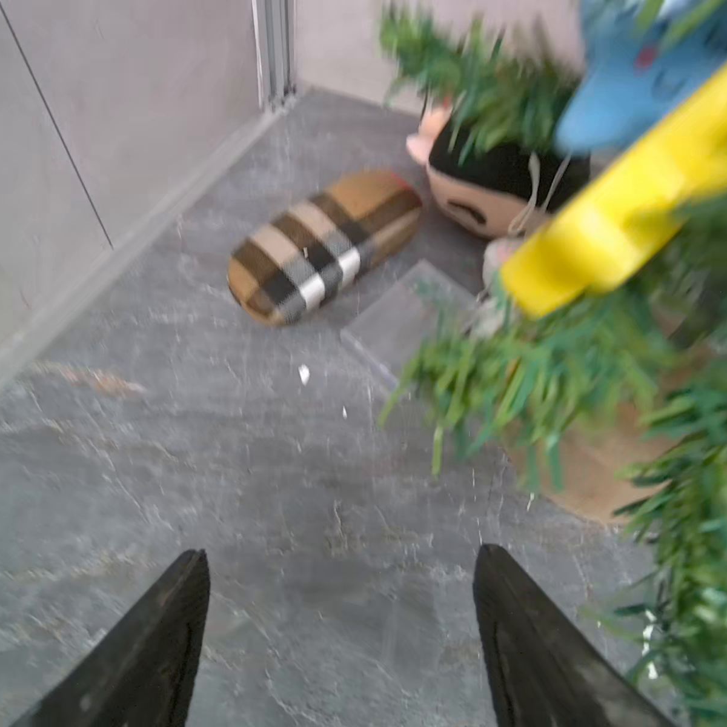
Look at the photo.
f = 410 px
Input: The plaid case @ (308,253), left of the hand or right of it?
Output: left
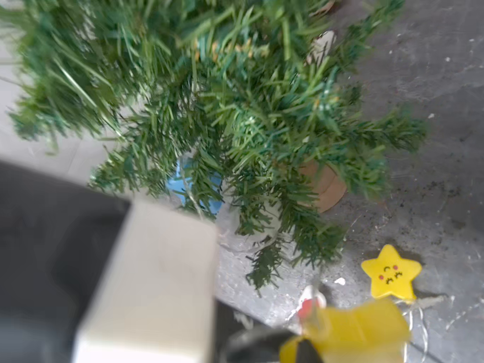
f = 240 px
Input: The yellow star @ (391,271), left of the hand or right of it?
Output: right
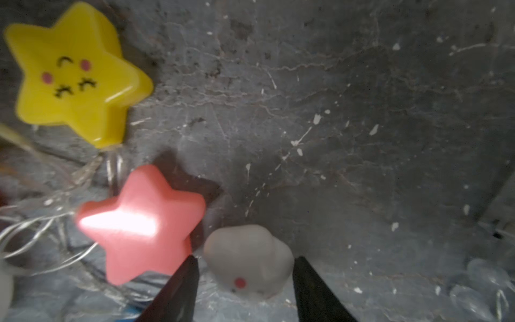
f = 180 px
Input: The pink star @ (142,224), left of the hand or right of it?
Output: left
